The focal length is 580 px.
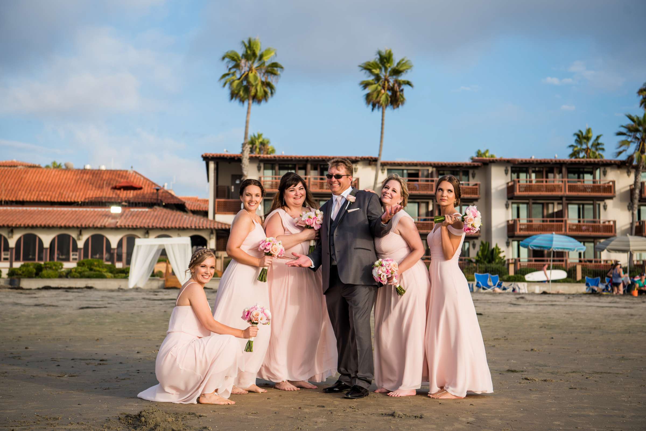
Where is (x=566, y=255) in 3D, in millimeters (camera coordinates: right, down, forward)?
(18251, 2970, 43469)

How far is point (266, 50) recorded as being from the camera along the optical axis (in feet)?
128

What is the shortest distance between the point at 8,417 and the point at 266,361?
2391 millimetres

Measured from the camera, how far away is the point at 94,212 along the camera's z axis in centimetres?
4116

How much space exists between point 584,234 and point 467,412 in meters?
42.9

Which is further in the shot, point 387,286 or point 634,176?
point 634,176

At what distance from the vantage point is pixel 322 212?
19.4 feet

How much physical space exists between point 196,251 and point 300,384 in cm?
178

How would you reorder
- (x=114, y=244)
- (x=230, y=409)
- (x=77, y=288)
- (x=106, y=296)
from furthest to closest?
(x=114, y=244), (x=77, y=288), (x=106, y=296), (x=230, y=409)

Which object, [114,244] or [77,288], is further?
[114,244]

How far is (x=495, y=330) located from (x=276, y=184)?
33294 mm

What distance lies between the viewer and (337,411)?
15.8 ft

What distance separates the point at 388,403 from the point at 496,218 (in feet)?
138

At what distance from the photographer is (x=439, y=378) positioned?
5.56 m

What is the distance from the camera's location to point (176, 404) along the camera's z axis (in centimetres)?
505

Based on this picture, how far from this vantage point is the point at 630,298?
25.4 metres

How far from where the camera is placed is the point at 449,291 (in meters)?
5.62

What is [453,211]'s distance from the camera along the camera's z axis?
19.7 ft

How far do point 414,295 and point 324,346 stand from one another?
1.11 meters

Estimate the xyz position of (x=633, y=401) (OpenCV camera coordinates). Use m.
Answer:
(2.80, 1.68, 5.24)

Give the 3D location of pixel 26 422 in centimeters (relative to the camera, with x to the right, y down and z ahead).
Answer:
(-216, 151, 423)

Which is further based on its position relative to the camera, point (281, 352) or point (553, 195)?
point (553, 195)

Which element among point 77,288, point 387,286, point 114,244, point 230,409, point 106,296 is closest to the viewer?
point 230,409
